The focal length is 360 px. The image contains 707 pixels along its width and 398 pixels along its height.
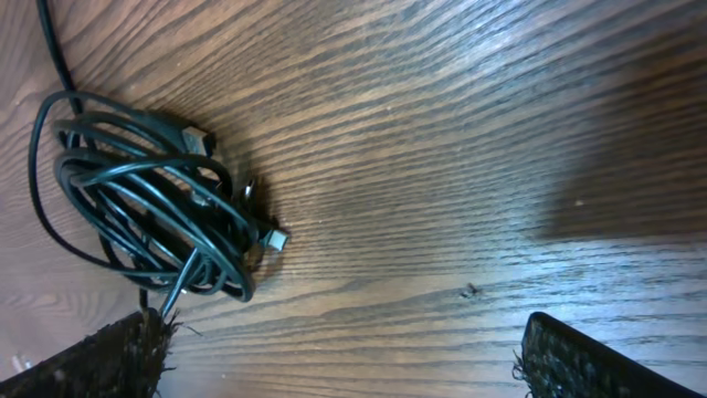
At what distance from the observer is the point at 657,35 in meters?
0.081

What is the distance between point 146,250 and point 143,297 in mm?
131

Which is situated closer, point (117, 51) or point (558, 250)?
point (558, 250)

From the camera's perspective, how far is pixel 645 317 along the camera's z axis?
107 millimetres

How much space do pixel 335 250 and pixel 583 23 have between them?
0.384 feet

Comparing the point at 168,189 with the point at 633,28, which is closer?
the point at 633,28

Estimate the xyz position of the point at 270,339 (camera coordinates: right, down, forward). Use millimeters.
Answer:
(-49, 87, 219)

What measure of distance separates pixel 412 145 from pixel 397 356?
4.10 inches

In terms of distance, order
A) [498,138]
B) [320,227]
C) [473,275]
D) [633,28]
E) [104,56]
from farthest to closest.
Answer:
[104,56] > [320,227] > [473,275] > [498,138] > [633,28]

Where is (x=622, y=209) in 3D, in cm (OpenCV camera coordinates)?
(7.5, 0.3, 9.9)

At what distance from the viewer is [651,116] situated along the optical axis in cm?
8.7

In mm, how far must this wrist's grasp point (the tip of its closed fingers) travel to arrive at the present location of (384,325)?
75

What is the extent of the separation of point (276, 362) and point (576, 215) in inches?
7.60

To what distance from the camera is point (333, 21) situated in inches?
4.59

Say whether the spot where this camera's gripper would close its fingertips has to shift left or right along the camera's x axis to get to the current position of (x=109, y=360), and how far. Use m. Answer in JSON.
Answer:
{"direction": "left", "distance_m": 0.047}

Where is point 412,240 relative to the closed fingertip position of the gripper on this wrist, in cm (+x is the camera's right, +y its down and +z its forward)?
(2.4, -1.8, 4.2)

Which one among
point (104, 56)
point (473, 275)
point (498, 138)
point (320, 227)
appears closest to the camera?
point (498, 138)

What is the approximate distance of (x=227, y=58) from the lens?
0.144 metres

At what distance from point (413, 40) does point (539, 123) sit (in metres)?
0.044

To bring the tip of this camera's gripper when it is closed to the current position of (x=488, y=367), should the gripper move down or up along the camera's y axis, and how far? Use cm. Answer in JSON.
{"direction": "down", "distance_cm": 3.4}

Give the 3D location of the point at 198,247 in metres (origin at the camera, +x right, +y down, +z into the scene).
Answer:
(-0.063, 0.021, 0.147)

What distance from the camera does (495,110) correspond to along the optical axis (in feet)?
0.341

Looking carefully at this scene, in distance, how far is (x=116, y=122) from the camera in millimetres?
168

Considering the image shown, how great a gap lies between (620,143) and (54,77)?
0.285 metres

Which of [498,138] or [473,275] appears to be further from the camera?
[473,275]

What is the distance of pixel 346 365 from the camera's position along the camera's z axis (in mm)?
191

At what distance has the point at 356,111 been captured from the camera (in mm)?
126
